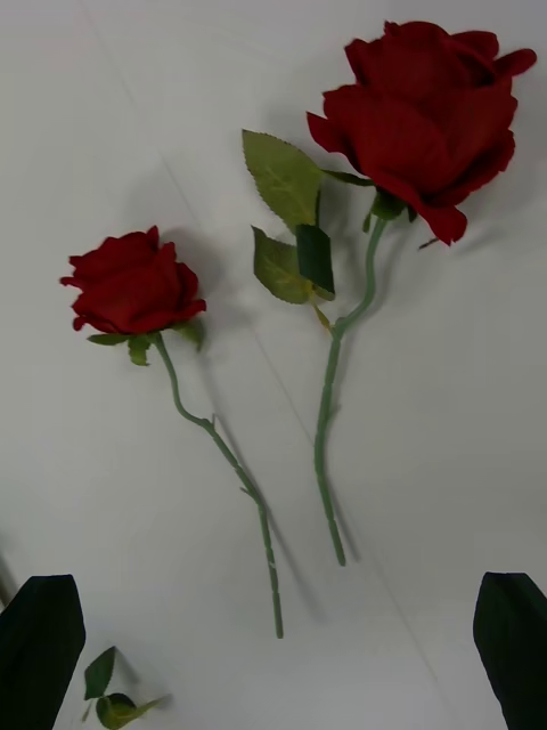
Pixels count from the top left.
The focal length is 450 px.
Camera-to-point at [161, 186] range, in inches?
12.1 inches, roughly.
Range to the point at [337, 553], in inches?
Depth: 12.3 inches.
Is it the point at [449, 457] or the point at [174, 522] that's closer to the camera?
It looks like the point at [449, 457] is nearer.
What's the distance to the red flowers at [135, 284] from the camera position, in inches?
10.4 inches or so.
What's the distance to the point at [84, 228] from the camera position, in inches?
About 13.8 inches from the camera.
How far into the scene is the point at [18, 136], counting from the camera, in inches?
It's about 14.1 inches away.
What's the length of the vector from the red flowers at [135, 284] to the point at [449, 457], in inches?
About 8.3 inches.
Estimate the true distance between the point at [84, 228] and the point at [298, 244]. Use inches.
7.8 inches or so.
